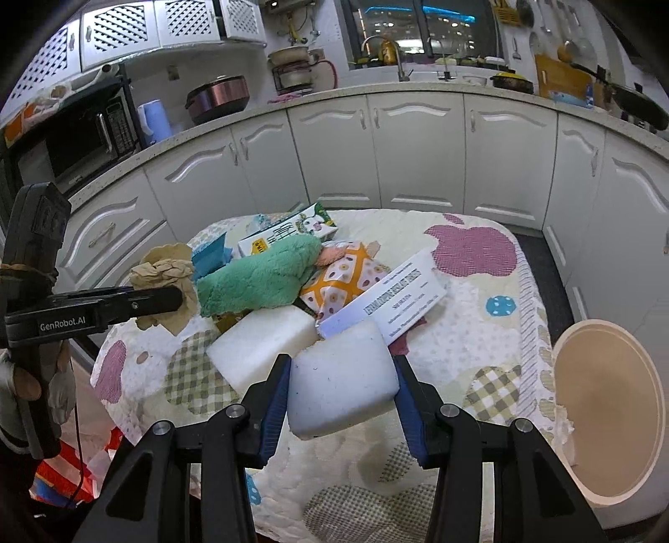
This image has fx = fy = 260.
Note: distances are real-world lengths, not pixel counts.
From point (230, 467) to point (258, 341) it is 15.5 cm.
From the look of it, point (258, 341) is 20.4 cm from the camera.
In this image, the depth of point (403, 314) is roughly 20.6 cm.
Checking point (259, 244) against point (350, 176), the farther from the camera turns out to be point (350, 176).
In this photo, of point (260, 454) and point (277, 383), the one closer to the camera is point (260, 454).
Point (277, 383) and point (350, 176) are 141.5 cm apart.
